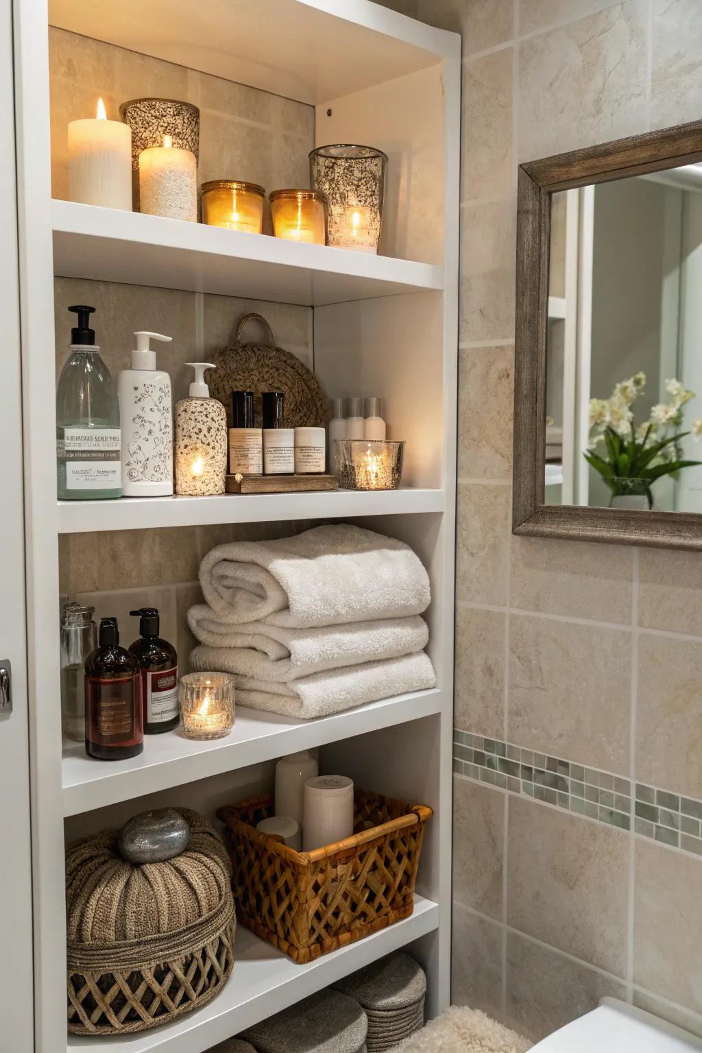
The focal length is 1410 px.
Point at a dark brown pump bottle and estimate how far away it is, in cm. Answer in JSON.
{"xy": [113, 698], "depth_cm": 155.3}
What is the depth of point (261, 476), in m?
1.711
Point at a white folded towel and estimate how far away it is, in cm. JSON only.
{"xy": [325, 685], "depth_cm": 173.1}
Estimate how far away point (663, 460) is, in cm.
161.4
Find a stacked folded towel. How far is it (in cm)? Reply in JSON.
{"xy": [315, 620], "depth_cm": 171.7}
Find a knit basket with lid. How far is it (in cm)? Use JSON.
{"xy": [147, 931], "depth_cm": 155.5}
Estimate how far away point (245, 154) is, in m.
1.911
